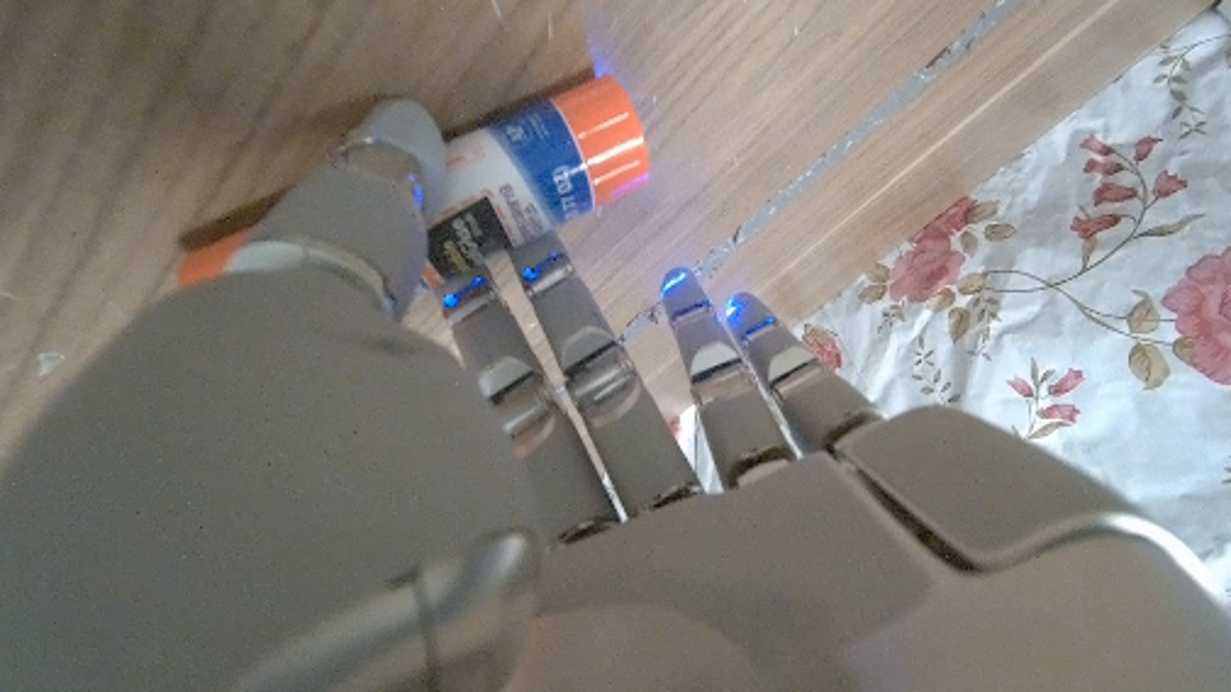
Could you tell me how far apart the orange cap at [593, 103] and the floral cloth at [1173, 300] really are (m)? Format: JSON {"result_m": 0.448}
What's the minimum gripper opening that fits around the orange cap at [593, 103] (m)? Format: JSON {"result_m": 0.016}
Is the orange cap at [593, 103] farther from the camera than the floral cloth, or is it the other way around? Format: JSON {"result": "floral cloth"}
